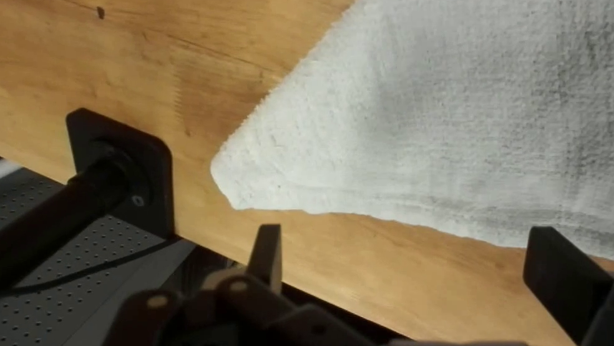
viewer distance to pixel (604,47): 16.0 centimeters
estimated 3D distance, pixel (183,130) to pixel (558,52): 19.3 centimeters
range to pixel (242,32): 21.6 centimeters
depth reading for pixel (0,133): 33.8 centimeters
